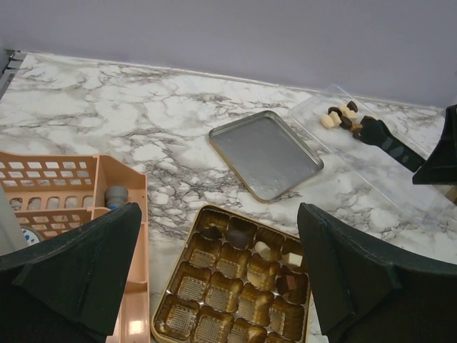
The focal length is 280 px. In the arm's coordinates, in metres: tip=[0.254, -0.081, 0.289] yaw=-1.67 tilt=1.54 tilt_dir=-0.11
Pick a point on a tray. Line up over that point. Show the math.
Tray: at (270, 158)
Going straight down, the gripper lands at: (177, 316)
Error right in the image ≈ 0.152 m
Error up in the image ≈ 0.297 m
Image right, in the arm's axes = (cos(yaw), sin(yaw)) = (cos(-1.67), sin(-1.67)) = (-0.099, -0.995)
Image up, in the arm's axes = (-sin(yaw), cos(yaw)) = (0.995, -0.099)
Move = error right · image right + error up · image up = 0.152 · (-0.099, -0.995) + 0.297 · (0.995, -0.099) = (0.280, -0.181) m
Goal = tip + move = (0.254, -0.081) + (0.280, -0.181) = (0.534, -0.262) m
Distance to move = √(0.280² + (-0.181)²) = 0.333 m
Lined up to begin with (within 0.02 m)? 0.333 ≥ 0.02, so no
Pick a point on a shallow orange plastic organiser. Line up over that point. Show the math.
Shallow orange plastic organiser: at (54, 192)
Going straight down, the gripper lands at: (177, 316)
Error right in the image ≈ -0.202 m
Error up in the image ≈ 0.160 m
Image right, in the arm's axes = (cos(yaw), sin(yaw)) = (cos(-1.67), sin(-1.67)) = (-0.099, -0.995)
Image up, in the arm's axes = (-sin(yaw), cos(yaw)) = (0.995, -0.099)
Move = error right · image right + error up · image up = -0.202 · (-0.099, -0.995) + 0.160 · (0.995, -0.099) = (0.179, 0.185) m
Goal = tip + move = (0.254, -0.081) + (0.179, 0.185) = (0.433, 0.104) m
Distance to move = √(0.179² + 0.185²) = 0.257 m
Lined up to begin with (within 0.02 m)? 0.257 ≥ 0.02, so no
